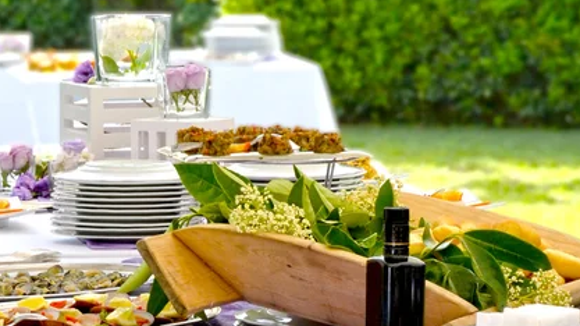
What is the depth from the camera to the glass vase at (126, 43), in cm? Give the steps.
Edge pixels: (93, 44), (169, 44)
Real span parallel to the image plane ≈ 15.2 cm
Apparent span = 169 - 93 = 76 px
Focal length ≈ 2810 px
Distance = focal length × real span / apparent span = 2810 × 15.2 / 76 = 562.0 cm
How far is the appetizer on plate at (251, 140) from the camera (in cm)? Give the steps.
Edge pixels: (177, 140), (342, 140)
Real span parallel to the image plane ≈ 27.6 cm
Apparent span = 342 - 177 = 165 px
Distance = focal length × real span / apparent span = 2810 × 27.6 / 165 = 470.0 cm
